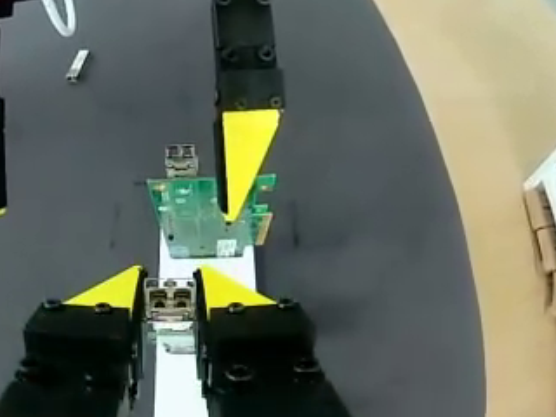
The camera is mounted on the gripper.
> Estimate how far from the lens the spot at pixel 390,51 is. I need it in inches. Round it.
It's 18 in away.
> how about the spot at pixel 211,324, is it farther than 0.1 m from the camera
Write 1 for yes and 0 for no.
0
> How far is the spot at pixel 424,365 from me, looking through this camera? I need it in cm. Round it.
29 cm from the camera.
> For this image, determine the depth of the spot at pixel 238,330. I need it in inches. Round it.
Roughly 3 in from the viewpoint.
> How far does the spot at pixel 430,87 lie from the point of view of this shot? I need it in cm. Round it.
It's roughly 150 cm from the lens.
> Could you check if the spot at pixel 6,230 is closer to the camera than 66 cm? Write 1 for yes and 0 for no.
1
